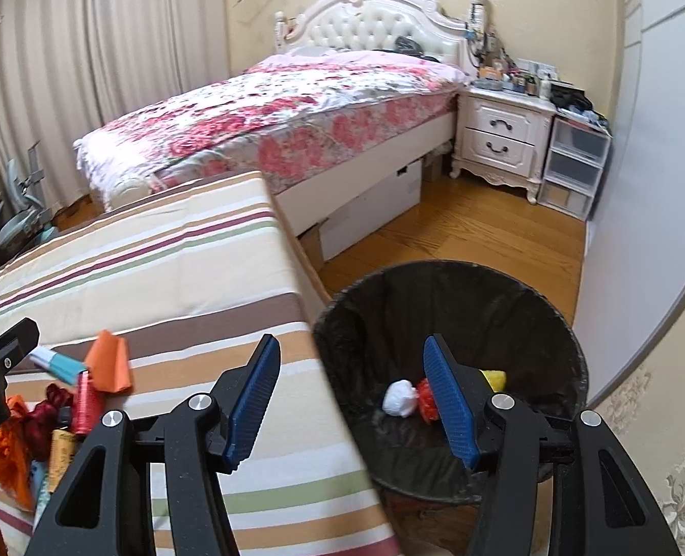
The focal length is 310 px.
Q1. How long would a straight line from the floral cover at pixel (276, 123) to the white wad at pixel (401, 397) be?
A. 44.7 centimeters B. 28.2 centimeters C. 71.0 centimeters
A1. C

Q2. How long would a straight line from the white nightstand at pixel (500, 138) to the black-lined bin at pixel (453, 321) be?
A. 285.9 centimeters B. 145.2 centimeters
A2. B

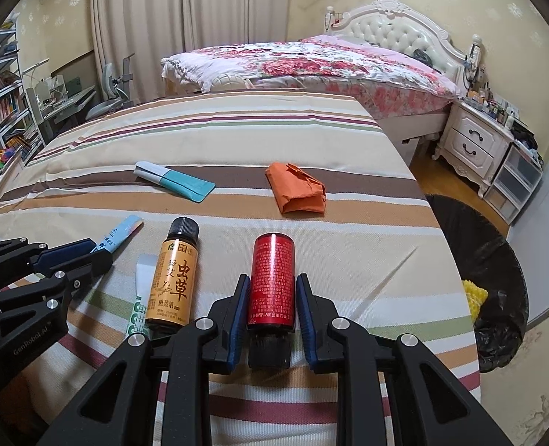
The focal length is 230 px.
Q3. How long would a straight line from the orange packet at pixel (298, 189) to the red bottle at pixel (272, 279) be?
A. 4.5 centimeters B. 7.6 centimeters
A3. B

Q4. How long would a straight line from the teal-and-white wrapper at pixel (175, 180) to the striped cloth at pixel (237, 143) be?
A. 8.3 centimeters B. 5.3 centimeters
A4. A

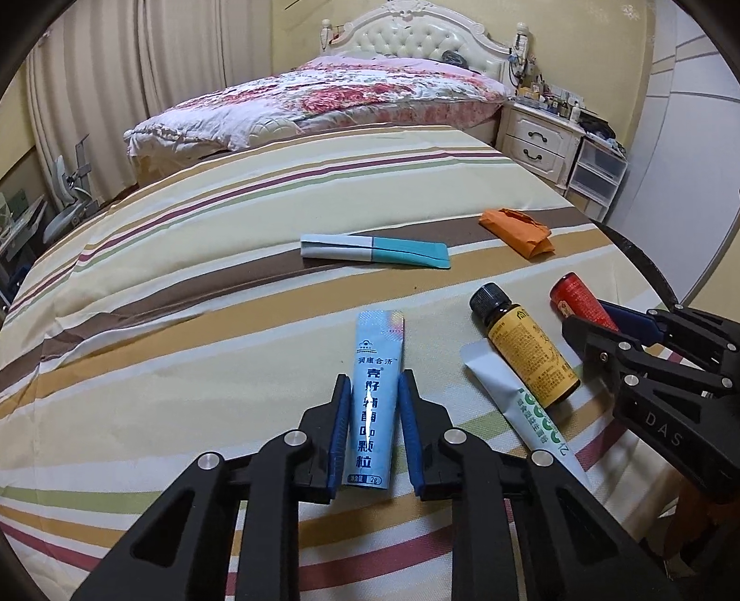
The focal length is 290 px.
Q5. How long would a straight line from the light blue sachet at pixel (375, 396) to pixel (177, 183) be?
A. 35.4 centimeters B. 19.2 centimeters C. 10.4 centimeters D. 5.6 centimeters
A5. A

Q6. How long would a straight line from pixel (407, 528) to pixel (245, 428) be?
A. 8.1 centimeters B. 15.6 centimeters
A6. A

